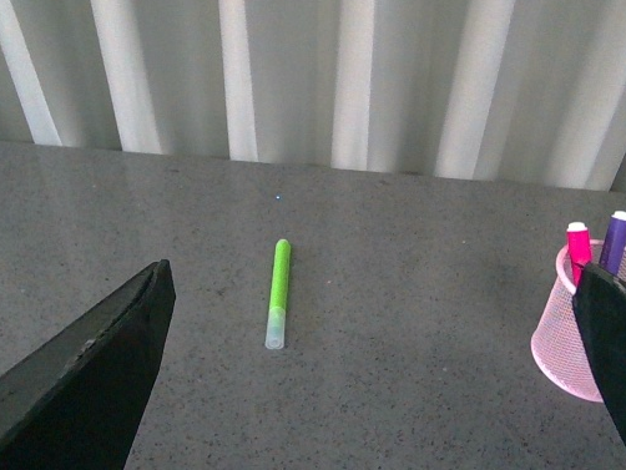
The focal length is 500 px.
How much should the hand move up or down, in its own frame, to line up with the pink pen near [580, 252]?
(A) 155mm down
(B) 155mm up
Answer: A
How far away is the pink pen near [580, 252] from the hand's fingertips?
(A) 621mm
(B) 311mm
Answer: B
